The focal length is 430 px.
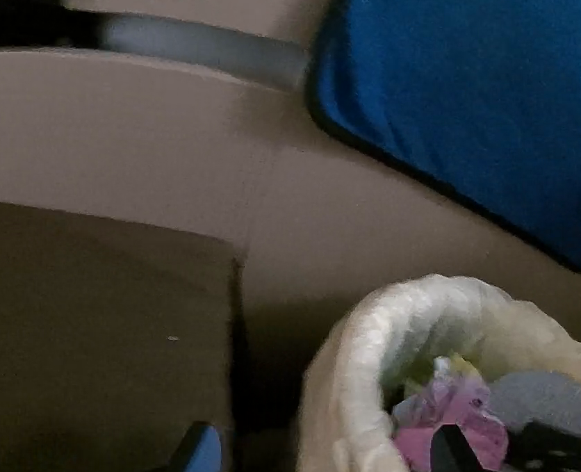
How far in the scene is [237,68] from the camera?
9.68 inches

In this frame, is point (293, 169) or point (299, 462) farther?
point (293, 169)

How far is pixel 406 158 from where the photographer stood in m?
0.27

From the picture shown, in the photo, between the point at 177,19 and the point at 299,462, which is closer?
the point at 299,462

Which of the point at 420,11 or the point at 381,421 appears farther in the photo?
the point at 420,11

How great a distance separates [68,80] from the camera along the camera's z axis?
0.23 metres

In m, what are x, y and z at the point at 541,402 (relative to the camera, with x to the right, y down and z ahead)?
(0.169, 0.106, 0.235)

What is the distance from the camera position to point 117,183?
0.909 feet

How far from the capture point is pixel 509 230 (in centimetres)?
31.9

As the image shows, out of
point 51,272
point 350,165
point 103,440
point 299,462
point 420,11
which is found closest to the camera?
point 103,440

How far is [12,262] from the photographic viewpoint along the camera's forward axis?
0.753 feet

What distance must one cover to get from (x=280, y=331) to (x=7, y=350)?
23.7 centimetres

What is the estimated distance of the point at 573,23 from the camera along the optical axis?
0.21 metres

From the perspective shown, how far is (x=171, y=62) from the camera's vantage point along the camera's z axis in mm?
239

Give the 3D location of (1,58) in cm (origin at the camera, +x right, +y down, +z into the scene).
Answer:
(-18.5, -12.4, 21.2)

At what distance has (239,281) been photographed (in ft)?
1.09

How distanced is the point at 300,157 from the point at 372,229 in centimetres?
8.1

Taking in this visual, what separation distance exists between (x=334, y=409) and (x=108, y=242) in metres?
0.18

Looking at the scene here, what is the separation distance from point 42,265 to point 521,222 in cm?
34.7

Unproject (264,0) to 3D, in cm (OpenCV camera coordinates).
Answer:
(-1.7, -13.4, 21.6)

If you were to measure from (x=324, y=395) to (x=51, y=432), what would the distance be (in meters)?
0.14

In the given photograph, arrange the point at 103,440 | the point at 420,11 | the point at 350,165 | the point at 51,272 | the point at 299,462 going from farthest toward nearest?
1. the point at 350,165
2. the point at 51,272
3. the point at 420,11
4. the point at 299,462
5. the point at 103,440

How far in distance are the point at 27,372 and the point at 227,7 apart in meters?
0.22
